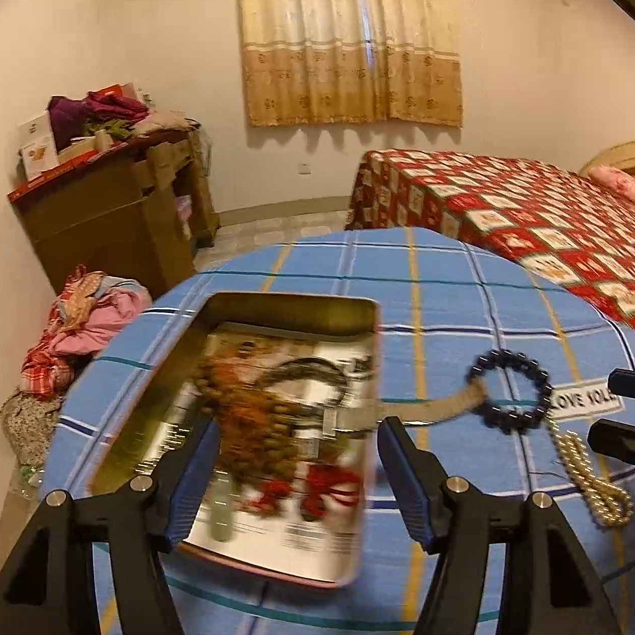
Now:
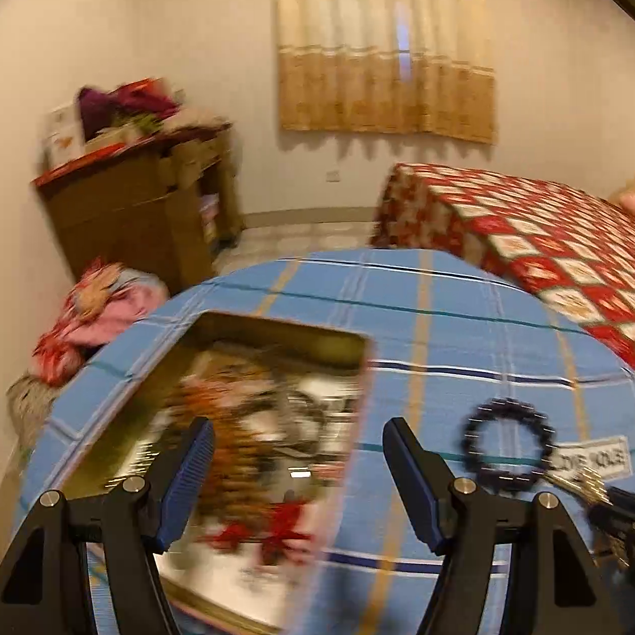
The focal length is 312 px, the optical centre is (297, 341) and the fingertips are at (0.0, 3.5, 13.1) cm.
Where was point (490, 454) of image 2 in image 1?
[494, 398]
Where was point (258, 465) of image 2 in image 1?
[290, 425]
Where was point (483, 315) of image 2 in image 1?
[469, 280]
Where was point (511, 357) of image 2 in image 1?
[501, 314]
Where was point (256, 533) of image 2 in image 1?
[296, 491]
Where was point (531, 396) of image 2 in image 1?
[523, 347]
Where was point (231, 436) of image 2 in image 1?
[261, 399]
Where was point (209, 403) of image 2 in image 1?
[230, 377]
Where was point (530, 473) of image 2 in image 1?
[534, 411]
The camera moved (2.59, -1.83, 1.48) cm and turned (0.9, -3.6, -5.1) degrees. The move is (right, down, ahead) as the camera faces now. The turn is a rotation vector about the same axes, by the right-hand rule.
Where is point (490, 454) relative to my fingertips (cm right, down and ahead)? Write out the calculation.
Same point in image 1: (494, 398)
Lens distortion: too large to triangulate
Depth by eye ≈ 17.9 cm
Right of the camera ≈ 13.7 cm
Down from the camera ≈ 8.0 cm
From the fingertips = (right, down, depth) - fingertips = (13.7, 8.0, 17.9) - (0.0, 3.5, 13.1) = (13.7, 4.5, 4.8) cm
If I closed now, would that point be between the fingertips? no
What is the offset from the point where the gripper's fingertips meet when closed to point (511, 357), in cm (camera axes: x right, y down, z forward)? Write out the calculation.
Same point in image 1: (501, 314)
Lens distortion: significant, but it mostly cancels in the depth
Without the rotation = (501, 314) rotated by (-0.9, 3.6, 5.1) degrees = (531, 338)
Parallax in x = 531 - 511 = 20 px
Pixels from centre = 531 - 297 = 234 px
Depth = (focal length · move right - pixels from centre · move ahead) / parallax = (312 · 2.59 - 234 · 1.48) / 20 = (808.08 - 346.32) / 20 = 461.76 / 20 = 23.1 cm
Right of the camera ≈ 19.2 cm
Down from the camera ≈ 1.4 cm
From the fingertips = (right, down, depth) - fingertips = (19.2, 1.4, 23.1) - (0.0, 3.5, 13.1) = (19.2, -2.1, 10.0) cm
If I closed now, would that point be between the fingertips? no
